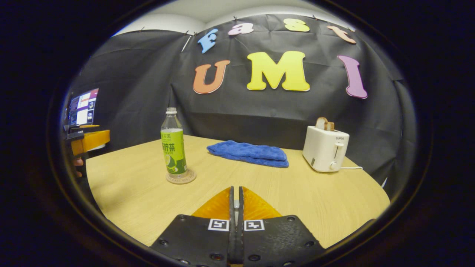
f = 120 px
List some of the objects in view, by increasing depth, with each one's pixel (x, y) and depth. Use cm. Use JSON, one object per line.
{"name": "green plastic bottle", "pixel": [172, 132], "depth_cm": 26.4}
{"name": "round coaster", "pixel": [190, 175], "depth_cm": 31.4}
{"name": "white toaster", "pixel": [324, 151], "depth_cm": 32.4}
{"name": "bread slice", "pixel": [329, 126], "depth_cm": 37.1}
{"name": "bread slice", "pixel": [321, 122], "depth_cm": 41.5}
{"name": "blue towel", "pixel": [266, 155], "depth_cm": 45.9}
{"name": "yellow letter M", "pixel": [290, 63], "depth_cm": 50.4}
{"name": "orange letter U", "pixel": [199, 87], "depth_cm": 78.7}

